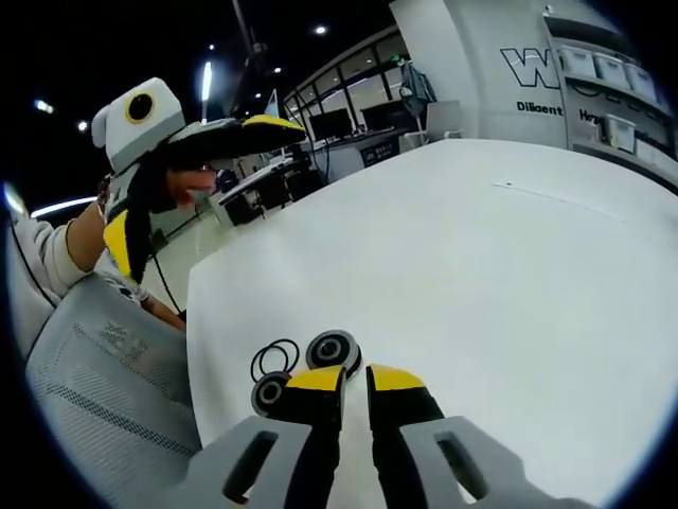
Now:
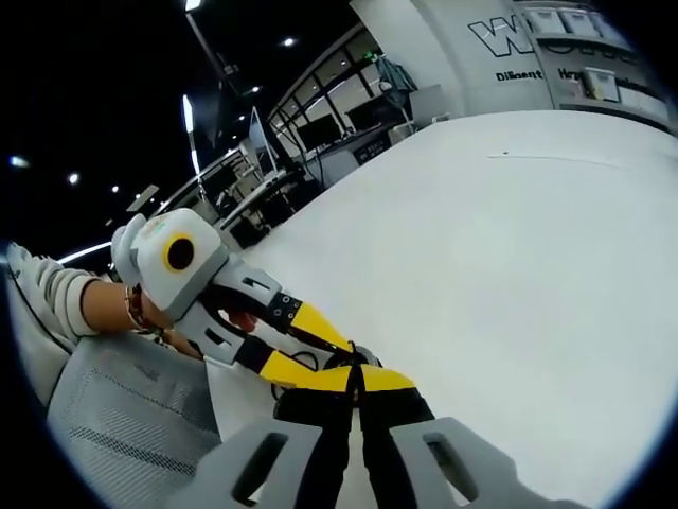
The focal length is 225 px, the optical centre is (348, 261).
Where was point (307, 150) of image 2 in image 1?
[316, 139]
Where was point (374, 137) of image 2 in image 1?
[384, 139]
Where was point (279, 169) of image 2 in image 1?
[286, 154]
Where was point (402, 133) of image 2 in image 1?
[412, 141]
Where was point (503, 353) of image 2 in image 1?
[475, 370]
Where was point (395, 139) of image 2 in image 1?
[405, 146]
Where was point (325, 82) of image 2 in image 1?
[347, 76]
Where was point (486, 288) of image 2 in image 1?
[469, 309]
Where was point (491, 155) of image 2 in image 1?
[496, 182]
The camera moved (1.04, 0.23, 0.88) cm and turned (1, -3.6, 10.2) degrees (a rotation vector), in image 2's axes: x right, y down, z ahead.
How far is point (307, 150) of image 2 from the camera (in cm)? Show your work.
In image 1: (316, 139)
Lens distortion: too large to triangulate
Estimated depth ≈ 248.9 cm
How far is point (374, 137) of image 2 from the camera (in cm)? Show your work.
In image 1: (384, 139)
Lens distortion: too large to triangulate
Estimated depth ≈ 200.8 cm
